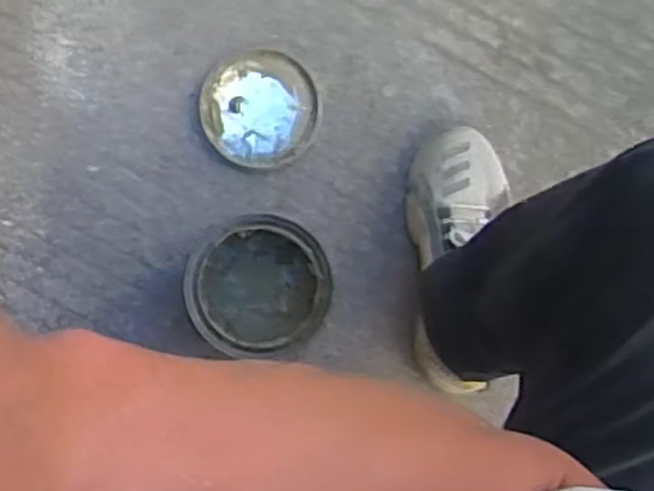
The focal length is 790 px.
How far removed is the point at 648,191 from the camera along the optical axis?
1.378ft

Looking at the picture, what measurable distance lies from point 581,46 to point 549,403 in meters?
0.52

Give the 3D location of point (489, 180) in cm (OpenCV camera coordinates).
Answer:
(15.2, -6.2, 80.4)

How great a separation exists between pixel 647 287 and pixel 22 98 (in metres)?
0.61

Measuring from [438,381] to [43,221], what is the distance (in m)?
0.43

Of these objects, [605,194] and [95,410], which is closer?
[95,410]

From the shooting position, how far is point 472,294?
65.9cm

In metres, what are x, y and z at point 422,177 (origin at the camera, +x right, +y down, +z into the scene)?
(0.088, -0.066, 0.797)

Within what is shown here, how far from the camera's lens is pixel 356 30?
2.664 ft

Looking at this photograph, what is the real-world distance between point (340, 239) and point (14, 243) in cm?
33.3

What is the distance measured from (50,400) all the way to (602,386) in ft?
1.03

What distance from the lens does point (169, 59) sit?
79.0 cm

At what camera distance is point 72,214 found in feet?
2.52

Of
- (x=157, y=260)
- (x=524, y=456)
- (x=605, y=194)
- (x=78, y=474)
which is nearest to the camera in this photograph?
(x=78, y=474)

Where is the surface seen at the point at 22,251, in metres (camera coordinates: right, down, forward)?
(-0.309, 0.006, 0.763)

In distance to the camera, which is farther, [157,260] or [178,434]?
[157,260]

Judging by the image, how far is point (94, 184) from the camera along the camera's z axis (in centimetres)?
76.7

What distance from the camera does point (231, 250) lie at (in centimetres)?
80.2

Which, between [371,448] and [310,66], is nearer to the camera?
[371,448]

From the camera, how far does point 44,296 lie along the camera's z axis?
0.77 meters

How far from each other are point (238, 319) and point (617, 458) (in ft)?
1.43

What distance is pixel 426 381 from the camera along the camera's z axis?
0.82 metres

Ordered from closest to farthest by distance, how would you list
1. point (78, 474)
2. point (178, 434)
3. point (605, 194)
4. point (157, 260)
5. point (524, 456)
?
point (78, 474) → point (178, 434) → point (524, 456) → point (605, 194) → point (157, 260)
